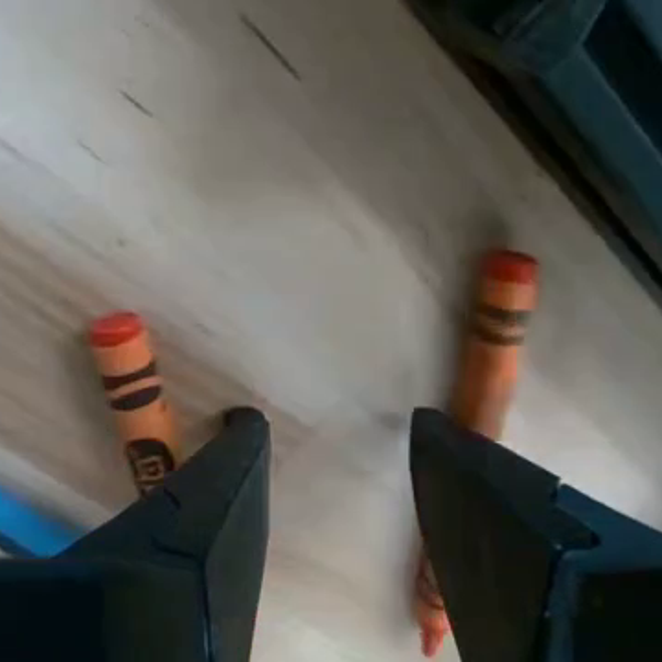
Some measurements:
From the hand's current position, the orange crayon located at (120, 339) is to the left.
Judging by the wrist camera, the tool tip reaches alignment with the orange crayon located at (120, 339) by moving up.
